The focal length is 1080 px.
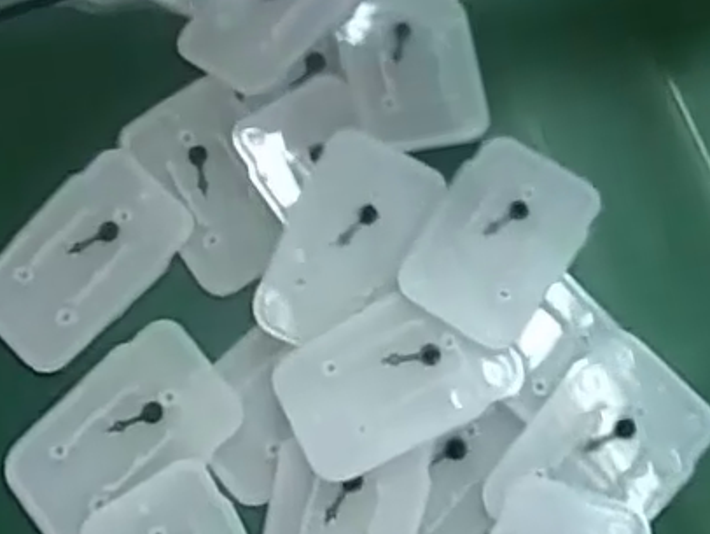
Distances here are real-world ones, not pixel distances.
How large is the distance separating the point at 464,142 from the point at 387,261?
47mm

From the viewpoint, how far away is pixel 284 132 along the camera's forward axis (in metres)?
0.358

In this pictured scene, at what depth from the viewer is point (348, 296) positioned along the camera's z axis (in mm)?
346

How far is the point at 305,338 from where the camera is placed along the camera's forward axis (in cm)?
34.5

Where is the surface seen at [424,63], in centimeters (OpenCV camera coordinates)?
(2.4, -7.0, 36.6)

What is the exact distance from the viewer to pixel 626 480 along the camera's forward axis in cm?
33.7

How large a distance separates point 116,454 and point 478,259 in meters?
0.127

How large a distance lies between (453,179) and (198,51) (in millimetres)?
99

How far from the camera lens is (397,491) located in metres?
0.336

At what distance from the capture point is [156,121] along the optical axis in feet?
1.213

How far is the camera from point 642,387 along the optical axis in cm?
34.0

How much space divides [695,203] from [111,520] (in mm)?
214

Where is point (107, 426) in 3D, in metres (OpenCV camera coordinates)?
(-0.077, 0.049, 0.349)

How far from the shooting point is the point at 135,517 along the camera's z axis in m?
0.340

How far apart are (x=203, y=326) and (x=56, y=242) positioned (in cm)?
5.7

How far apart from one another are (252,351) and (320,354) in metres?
0.026

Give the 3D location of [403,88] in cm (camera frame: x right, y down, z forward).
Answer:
(1.6, -6.1, 36.4)

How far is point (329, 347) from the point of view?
1.118ft
